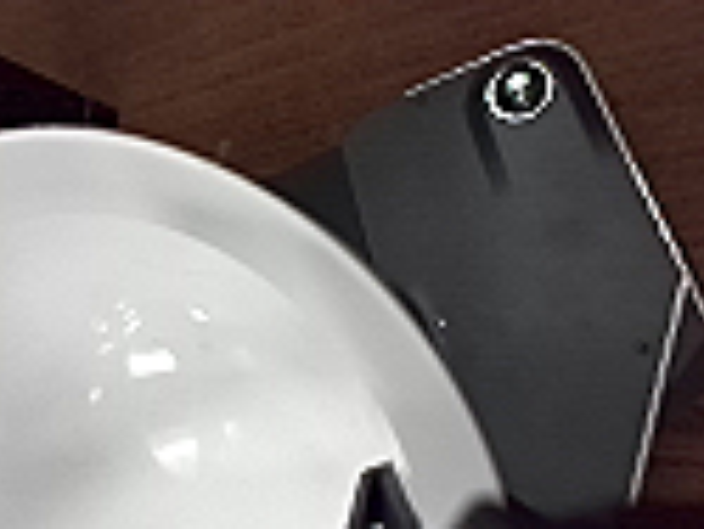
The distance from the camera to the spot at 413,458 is 0.132 metres.
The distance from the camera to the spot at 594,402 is 0.365 metres.
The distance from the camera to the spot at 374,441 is 0.141 metres.
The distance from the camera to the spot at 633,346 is 0.364 metres.
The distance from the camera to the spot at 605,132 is 0.409 metres.
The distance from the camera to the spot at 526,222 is 0.420 metres.
